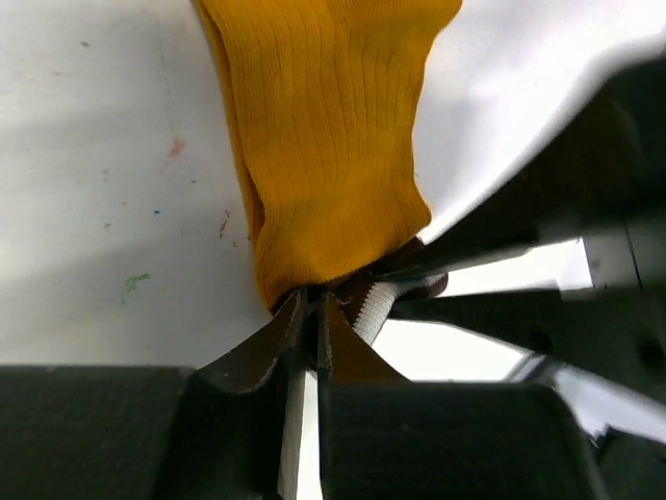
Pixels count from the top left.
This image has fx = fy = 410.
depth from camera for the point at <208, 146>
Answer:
That's 118 mm.
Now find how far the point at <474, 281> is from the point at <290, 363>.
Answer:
Straight line: 204 mm.
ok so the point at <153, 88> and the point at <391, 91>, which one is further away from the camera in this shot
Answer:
The point at <391, 91> is further.
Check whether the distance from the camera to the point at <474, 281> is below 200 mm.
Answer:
No.
